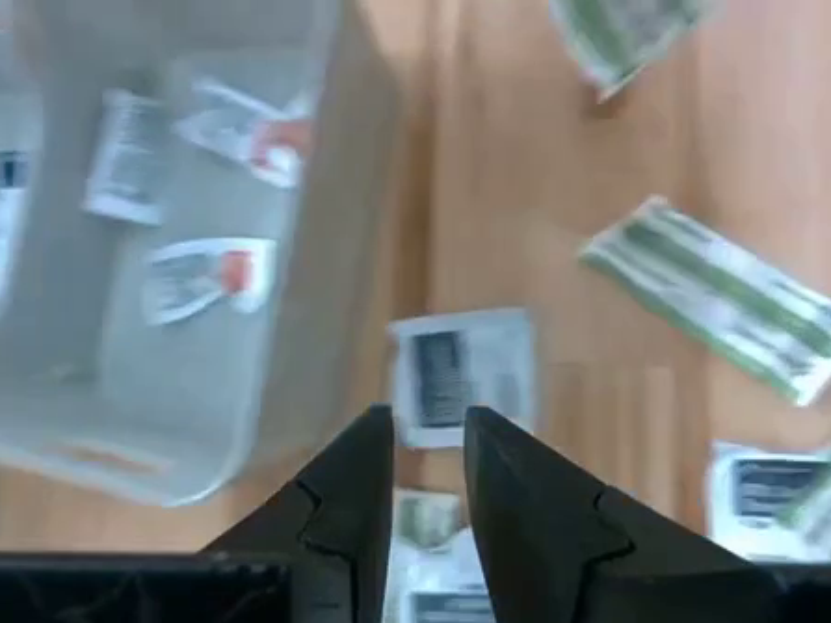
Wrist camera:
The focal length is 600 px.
How far should the jaws open to grab the dark printed label at (441, 371)?
A: 17 cm B: 8 cm C: 2 cm D: 4 cm
C
How far is the dark printed label at (441, 371) from me, looking through this camera?
A: 89 cm B: 36 cm C: 23 cm D: 57 cm
C
How big is the dark printed label at (441, 371) along its longest side?
A: 22 cm B: 12 cm C: 7 cm D: 4 cm
D
